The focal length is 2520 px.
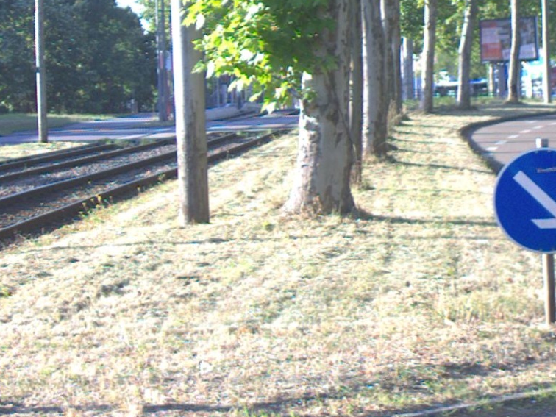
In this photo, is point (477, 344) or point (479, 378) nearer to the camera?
point (479, 378)

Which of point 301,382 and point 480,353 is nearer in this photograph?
point 301,382

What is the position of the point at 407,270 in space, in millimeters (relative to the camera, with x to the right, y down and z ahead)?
(986, 467, 19248)

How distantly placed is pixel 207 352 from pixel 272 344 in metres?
0.62

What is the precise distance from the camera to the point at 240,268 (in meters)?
19.9

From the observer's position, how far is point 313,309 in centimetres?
1694

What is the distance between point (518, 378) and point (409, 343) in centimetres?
136

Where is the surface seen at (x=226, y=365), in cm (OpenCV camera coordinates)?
(-27, 83, 1335)

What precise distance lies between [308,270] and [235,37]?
227 inches

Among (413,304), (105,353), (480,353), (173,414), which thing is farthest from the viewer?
(413,304)

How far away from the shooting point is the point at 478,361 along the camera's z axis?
13.0 m

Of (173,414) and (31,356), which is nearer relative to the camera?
(173,414)

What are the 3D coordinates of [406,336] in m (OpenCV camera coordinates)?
(0.73, 0.73, 14.57)

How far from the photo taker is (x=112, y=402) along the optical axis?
38.2ft

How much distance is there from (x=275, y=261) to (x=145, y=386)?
28.1 feet

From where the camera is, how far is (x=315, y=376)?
40.6ft

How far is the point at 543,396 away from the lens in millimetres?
12074

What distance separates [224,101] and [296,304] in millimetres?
10009

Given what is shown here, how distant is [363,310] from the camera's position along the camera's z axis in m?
16.9

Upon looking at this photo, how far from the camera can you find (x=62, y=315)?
17.0m

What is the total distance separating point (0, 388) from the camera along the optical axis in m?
12.6

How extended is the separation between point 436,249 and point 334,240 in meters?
1.43

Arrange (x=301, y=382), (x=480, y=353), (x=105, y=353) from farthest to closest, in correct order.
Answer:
(x=105, y=353) → (x=480, y=353) → (x=301, y=382)
